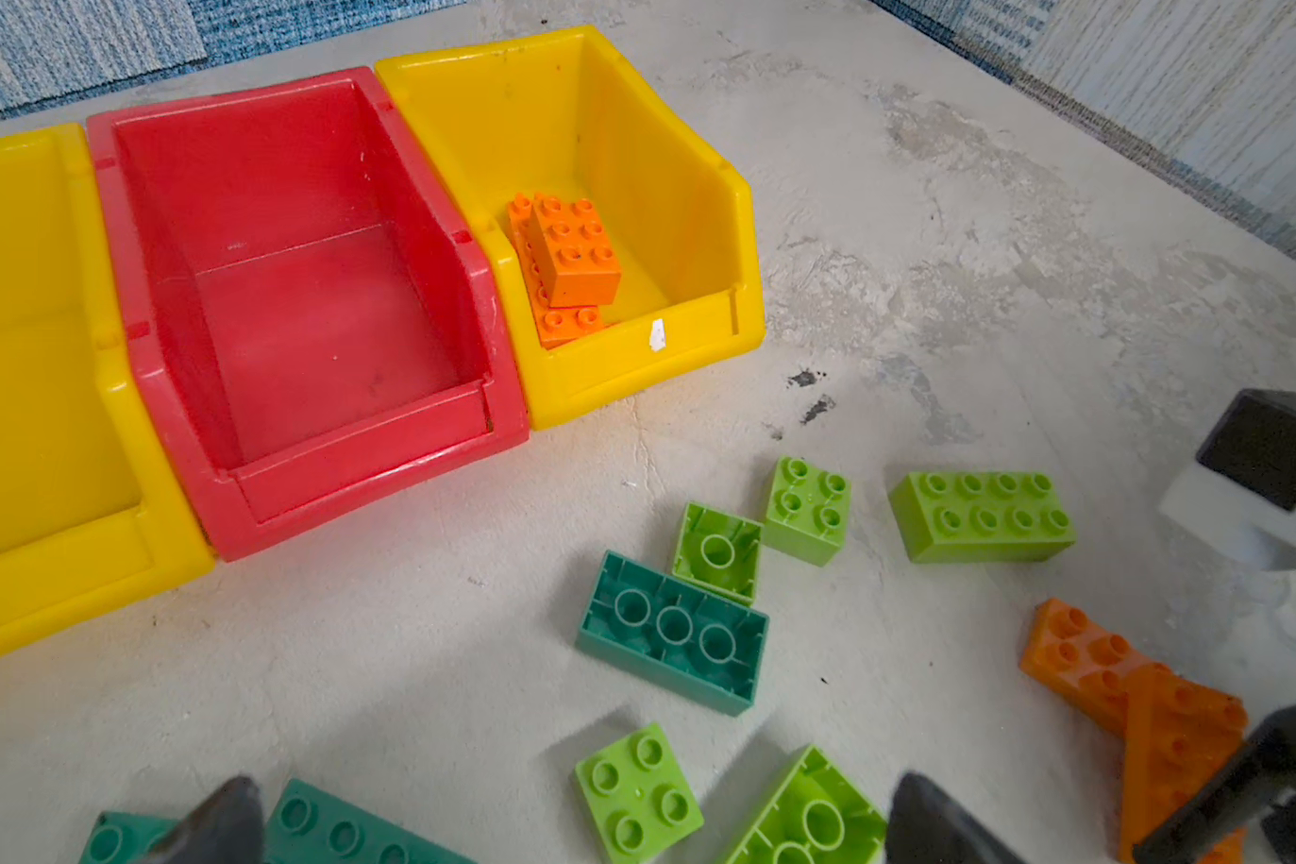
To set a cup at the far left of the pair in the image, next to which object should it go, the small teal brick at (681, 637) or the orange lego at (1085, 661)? the small teal brick
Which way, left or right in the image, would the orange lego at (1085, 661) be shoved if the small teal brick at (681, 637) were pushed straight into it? right
